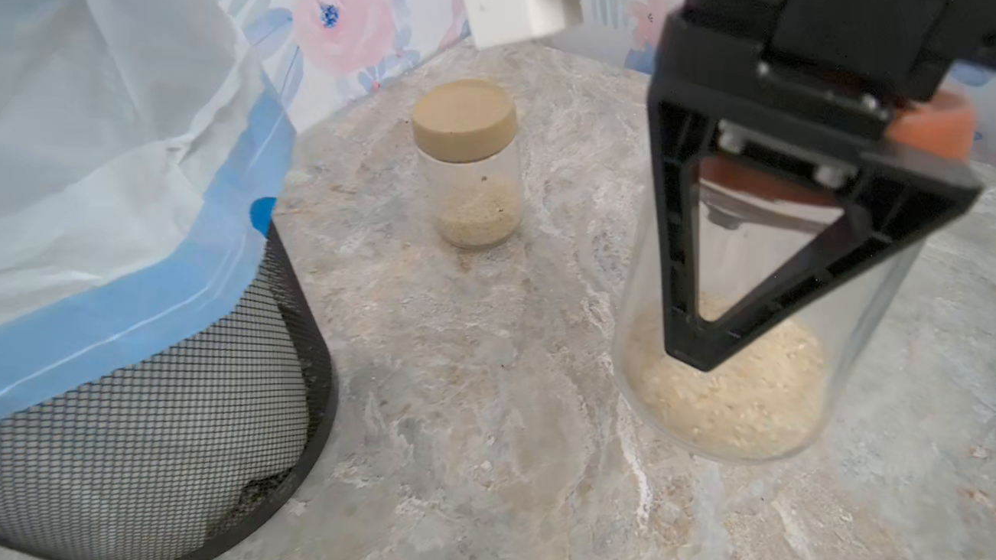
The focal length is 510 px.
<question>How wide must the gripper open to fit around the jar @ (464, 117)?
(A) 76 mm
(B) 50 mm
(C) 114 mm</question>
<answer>(A)</answer>
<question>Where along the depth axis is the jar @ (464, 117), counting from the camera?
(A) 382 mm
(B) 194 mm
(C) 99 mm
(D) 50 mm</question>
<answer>(A)</answer>
